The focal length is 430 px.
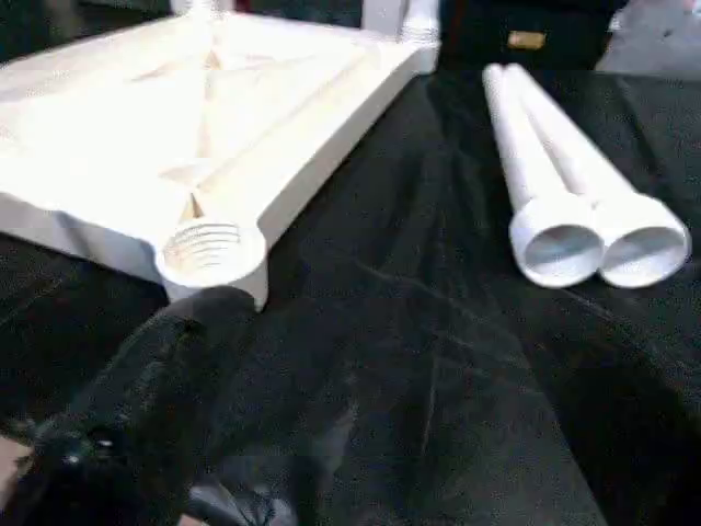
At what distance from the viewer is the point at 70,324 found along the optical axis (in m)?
0.210

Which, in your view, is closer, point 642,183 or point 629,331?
point 629,331

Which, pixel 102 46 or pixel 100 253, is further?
pixel 102 46

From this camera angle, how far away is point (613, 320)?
22.8 cm

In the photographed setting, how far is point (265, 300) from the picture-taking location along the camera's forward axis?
0.743ft

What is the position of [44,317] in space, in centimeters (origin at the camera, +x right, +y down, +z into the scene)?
(-15.3, 2.5, 21.3)

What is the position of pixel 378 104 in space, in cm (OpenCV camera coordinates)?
(2.6, -15.9, 42.0)

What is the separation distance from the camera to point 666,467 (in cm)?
15.2

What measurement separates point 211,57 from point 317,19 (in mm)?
356

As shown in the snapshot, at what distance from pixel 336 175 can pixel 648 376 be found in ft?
0.779

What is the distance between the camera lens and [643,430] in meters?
0.168

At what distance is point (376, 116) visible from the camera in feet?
1.382

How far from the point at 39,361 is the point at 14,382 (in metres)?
0.013

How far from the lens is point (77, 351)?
0.198 metres

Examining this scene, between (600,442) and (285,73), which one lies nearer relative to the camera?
(600,442)

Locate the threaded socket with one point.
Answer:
[207,246]

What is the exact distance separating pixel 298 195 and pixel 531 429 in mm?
188

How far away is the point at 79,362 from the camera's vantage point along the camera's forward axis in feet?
0.635
